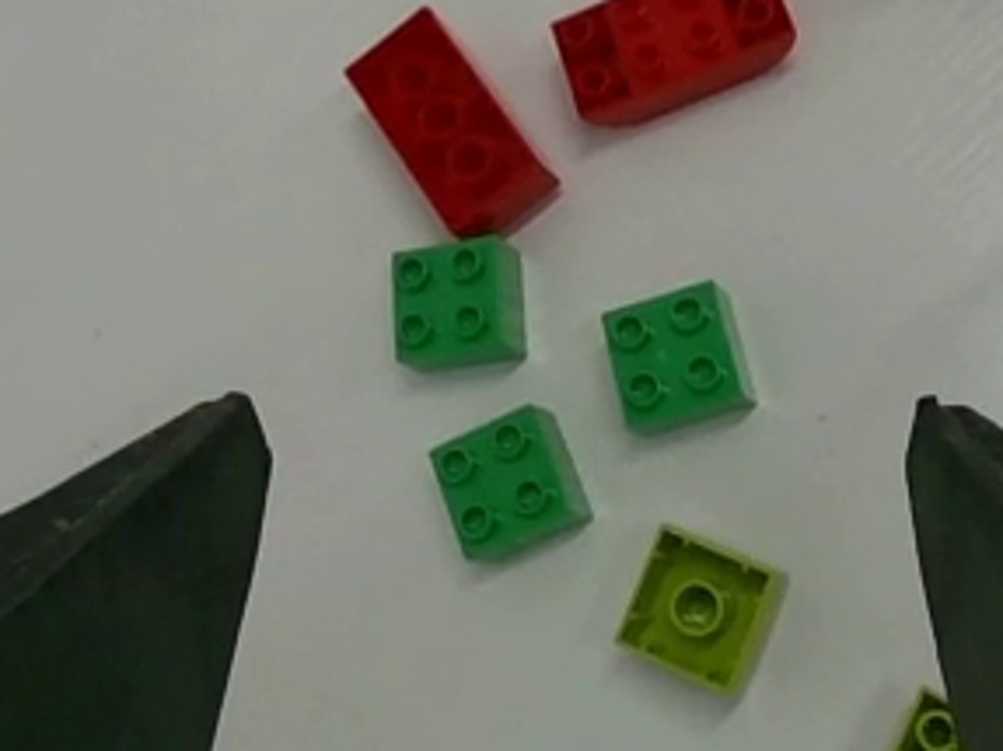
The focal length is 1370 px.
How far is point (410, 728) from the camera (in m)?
0.366
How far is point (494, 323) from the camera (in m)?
0.368
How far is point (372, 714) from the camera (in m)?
0.370
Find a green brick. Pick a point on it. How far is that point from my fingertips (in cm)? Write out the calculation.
Where the fingertips would meet: at (580, 434), depth ~ 14.9 cm
Green brick: at (704, 609), depth ~ 33.5 cm
Ahead = object depth - fingertip depth = 33.5 - 14.9 = 18.6 cm
Right of the fingertips ~ 2.2 cm
Down from the fingertips ~ 6.6 cm
Straight-line distance = sqrt(ahead**2 + right**2 + down**2) = sqrt(18.6**2 + 2.2**2 + 6.6**2) = 19.9 cm
